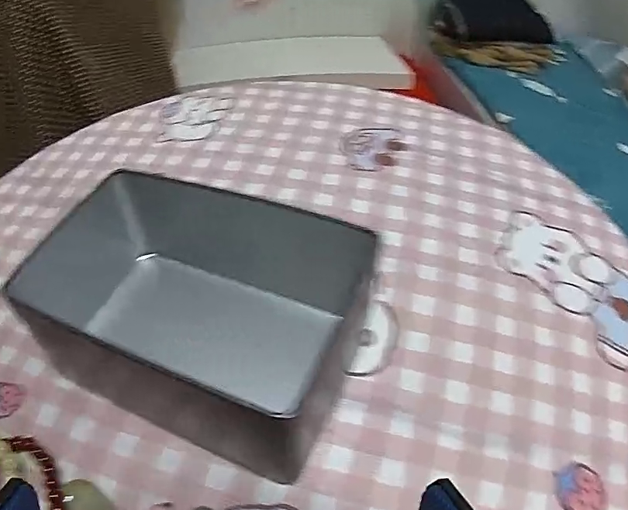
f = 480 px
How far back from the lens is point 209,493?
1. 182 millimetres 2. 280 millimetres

1. 182 millimetres

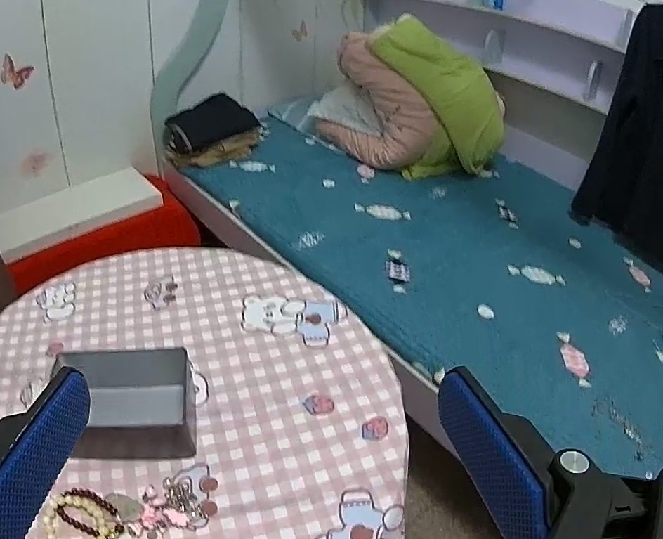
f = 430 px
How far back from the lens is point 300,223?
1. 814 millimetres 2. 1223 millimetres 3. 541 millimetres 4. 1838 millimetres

2. 1223 millimetres

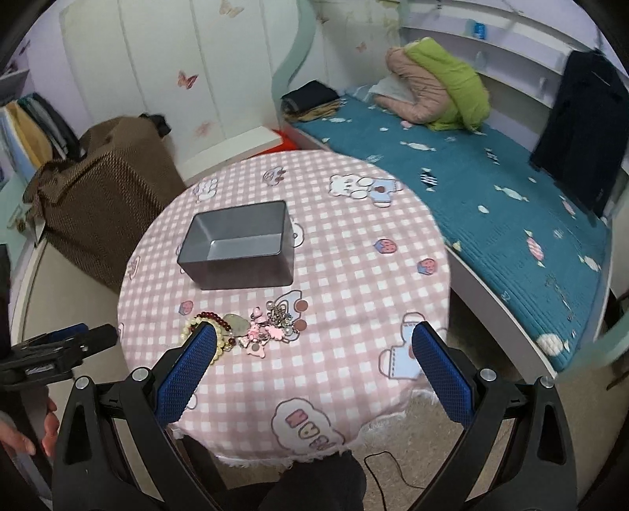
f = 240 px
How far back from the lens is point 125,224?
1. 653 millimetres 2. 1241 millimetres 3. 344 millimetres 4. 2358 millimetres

1. 653 millimetres

